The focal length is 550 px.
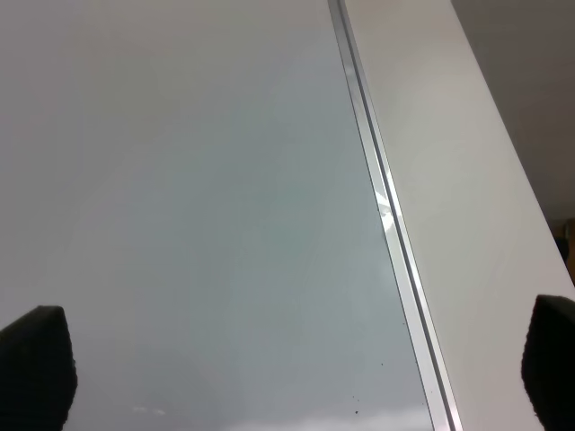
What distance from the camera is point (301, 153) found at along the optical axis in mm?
478

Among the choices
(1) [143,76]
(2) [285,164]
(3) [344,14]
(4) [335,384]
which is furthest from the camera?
(3) [344,14]

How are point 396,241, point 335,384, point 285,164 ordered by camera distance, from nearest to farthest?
1. point 335,384
2. point 396,241
3. point 285,164

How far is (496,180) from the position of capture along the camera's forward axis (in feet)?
1.512

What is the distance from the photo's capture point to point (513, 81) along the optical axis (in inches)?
32.65

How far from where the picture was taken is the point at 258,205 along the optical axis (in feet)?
1.456

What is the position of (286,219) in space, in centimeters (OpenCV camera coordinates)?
(-0.3, 0.3, 43.6)

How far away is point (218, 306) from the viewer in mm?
388

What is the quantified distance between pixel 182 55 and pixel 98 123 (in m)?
0.119

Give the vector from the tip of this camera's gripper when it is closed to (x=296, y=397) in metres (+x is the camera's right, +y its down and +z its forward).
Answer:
(0.002, 0.086, 0.231)

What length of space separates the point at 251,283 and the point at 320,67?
253 mm

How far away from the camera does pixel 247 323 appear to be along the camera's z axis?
0.381m

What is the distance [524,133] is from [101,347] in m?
0.800

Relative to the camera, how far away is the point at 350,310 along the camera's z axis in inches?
15.35

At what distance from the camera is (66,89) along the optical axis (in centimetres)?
52.0

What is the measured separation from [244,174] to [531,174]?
29.48 inches

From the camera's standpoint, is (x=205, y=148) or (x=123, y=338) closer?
(x=123, y=338)

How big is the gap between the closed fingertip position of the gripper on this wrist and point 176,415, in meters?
0.252

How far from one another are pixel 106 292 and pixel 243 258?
10.1 cm

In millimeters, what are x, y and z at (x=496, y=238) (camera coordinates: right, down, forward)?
(160, 17, 427)

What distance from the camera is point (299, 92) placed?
1.724ft

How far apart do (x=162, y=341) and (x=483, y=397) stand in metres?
0.213

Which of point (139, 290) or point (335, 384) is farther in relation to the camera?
point (139, 290)

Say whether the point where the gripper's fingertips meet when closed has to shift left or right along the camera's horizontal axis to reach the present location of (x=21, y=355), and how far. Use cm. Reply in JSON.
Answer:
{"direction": "left", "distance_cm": 4.9}

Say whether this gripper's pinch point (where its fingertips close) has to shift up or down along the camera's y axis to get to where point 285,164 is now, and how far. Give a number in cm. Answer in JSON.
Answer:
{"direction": "up", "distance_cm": 7.4}

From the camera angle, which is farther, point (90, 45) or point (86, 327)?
point (90, 45)

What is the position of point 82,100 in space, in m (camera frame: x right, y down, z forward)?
(-0.192, -0.108, 0.512)
